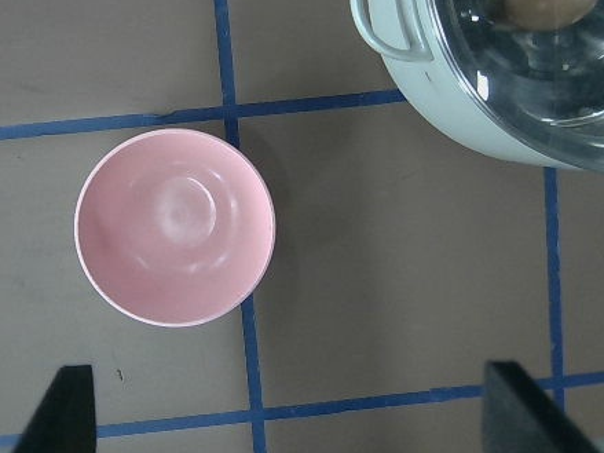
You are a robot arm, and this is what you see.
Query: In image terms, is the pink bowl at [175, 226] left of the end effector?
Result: Yes
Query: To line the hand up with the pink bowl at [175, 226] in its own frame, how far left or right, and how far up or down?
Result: 6 cm to the left, 3 cm down
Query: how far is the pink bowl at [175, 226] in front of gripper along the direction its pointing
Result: About 31 cm
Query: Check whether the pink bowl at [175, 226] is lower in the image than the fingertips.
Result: No
